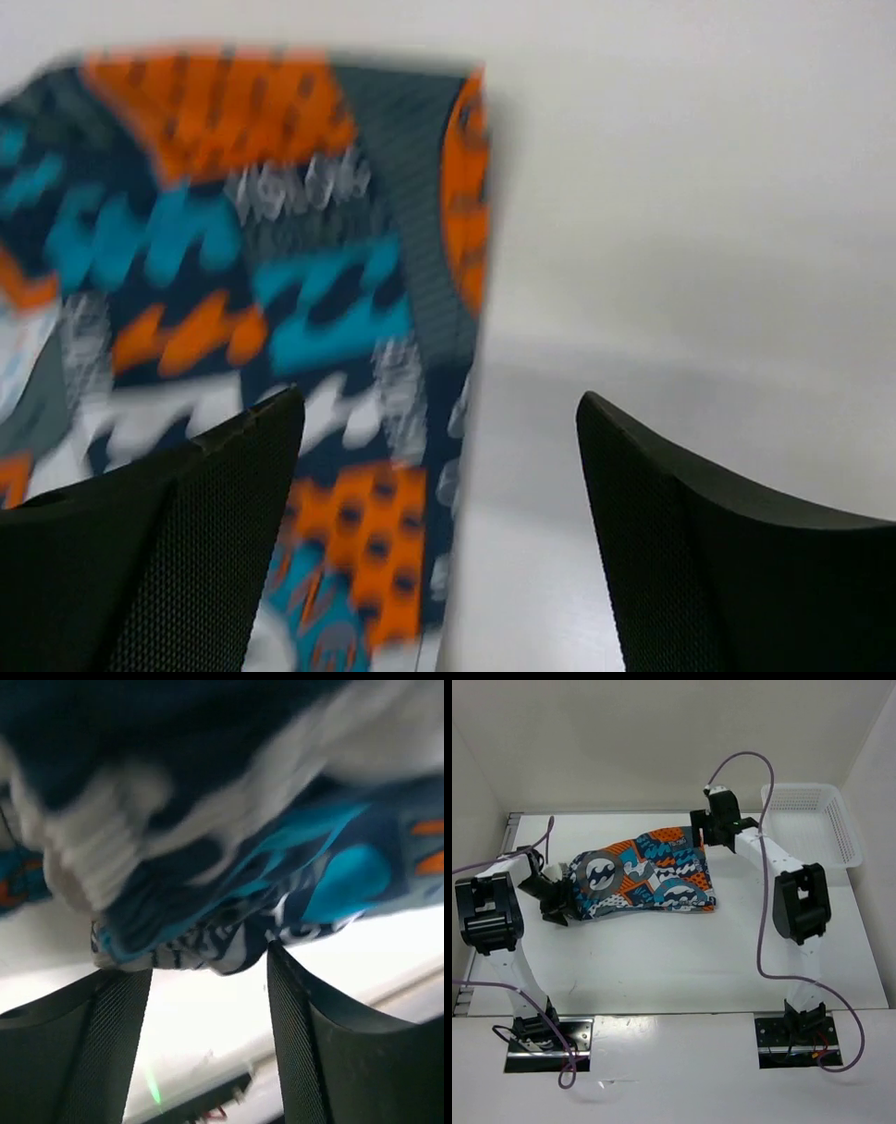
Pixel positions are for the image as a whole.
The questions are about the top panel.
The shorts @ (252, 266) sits 145 mm from the gripper's fingertips.
